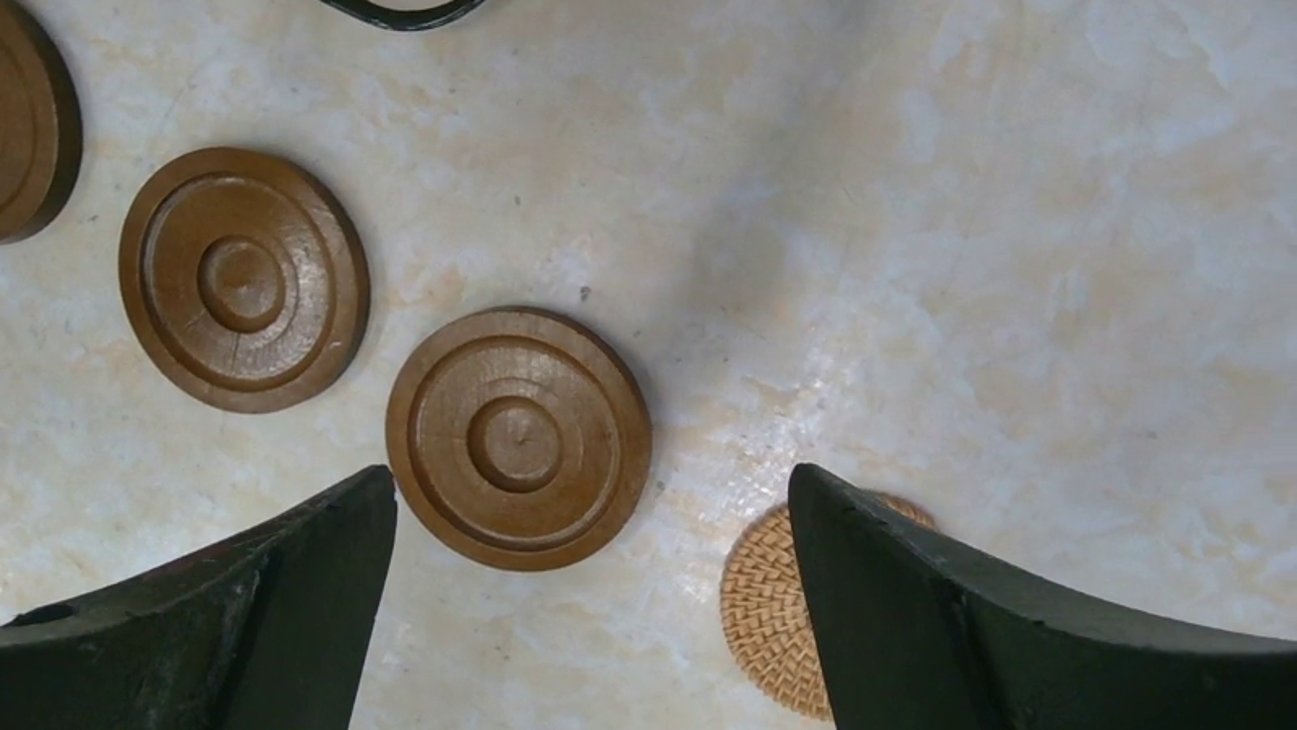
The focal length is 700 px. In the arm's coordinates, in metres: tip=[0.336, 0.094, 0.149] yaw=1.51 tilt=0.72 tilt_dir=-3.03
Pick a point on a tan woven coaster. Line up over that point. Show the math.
Tan woven coaster: pixel (769, 635)
Where the gripper would land: (647, 378)
Gap right in the picture ≈ 0.052 m
Gap up in the picture ≈ -0.106 m
Picture right, in the arm's axes = (cos(yaw), sin(yaw)) = (cos(1.51), sin(1.51)) = (0.061, 0.998)
Picture up, in the arm's axes = (-sin(yaw), cos(yaw)) = (-0.998, 0.061)
Move = gap right * picture right + gap up * picture up = 0.052 * (0.061, 0.998) + (-0.106) * (-0.998, 0.061) = (0.109, 0.045) m
New position = tip + move = (0.336, 0.094) + (0.109, 0.045) = (0.445, 0.139) m
Length of the move = sqrt(0.109^2 + 0.045^2) = 0.118 m
Lined up to begin with (within 0.02 m)? 0.118 >= 0.02, so no
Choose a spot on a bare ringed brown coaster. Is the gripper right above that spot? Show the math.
Bare ringed brown coaster: pixel (0, 106)
Where the gripper would land: (647, 378)
Gap right in the picture ≈ -0.270 m
Gap up in the picture ≈ 0.110 m
Picture right, in the arm's axes = (cos(yaw), sin(yaw)) = (cos(1.51), sin(1.51)) = (0.061, 0.998)
Picture up, in the arm's axes = (-sin(yaw), cos(yaw)) = (-0.998, 0.061)
Move = gap right * picture right + gap up * picture up = -0.270 * (0.061, 0.998) + 0.110 * (-0.998, 0.061) = (-0.126, -0.263) m
New position = tip + move = (0.336, 0.094) + (-0.126, -0.263) = (0.210, -0.169) m
Length of the move = sqrt((-0.126)^2 + (-0.263)^2) = 0.292 m
Lined up (within 0.02 m)? 0.292 >= 0.02, so no
